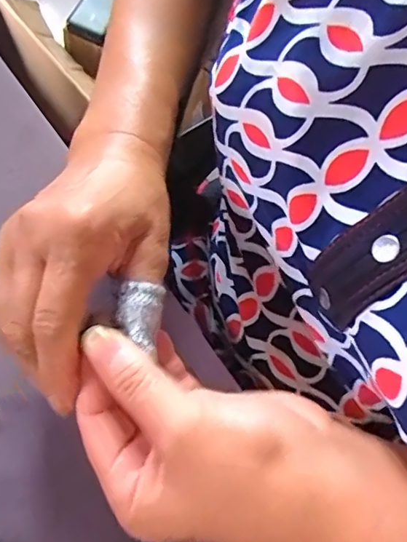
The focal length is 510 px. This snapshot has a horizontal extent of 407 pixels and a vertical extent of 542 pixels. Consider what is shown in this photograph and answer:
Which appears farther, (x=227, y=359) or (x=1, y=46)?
(x=1, y=46)

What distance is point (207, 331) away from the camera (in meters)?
0.399

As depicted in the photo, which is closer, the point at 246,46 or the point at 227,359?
the point at 246,46

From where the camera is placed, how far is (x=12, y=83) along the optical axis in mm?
376

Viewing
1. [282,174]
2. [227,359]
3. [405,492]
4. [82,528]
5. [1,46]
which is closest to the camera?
[405,492]

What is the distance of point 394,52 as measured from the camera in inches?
7.15

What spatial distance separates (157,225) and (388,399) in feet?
0.402

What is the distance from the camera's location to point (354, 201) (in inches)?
8.08

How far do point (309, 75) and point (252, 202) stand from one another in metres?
0.072

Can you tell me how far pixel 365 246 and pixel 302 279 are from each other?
0.165 feet

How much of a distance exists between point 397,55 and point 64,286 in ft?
0.505

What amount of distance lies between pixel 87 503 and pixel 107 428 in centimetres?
7.3

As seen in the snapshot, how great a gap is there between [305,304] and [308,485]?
0.302 ft

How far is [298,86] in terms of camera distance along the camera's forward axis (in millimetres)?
205

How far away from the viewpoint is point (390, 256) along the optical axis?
194 mm

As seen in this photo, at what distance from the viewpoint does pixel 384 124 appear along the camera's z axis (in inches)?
7.64

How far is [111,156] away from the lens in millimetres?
255

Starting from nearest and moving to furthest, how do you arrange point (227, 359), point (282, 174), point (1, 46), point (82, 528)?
point (282, 174)
point (82, 528)
point (227, 359)
point (1, 46)

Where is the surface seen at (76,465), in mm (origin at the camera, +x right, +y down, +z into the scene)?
(-66, 100, 269)

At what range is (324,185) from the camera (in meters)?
0.212

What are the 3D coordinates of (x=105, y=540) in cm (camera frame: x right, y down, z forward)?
(-4.9, 13.4, 26.2)

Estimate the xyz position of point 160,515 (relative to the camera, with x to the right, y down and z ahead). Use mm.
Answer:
(-16, 91, 197)

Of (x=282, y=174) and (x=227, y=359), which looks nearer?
(x=282, y=174)
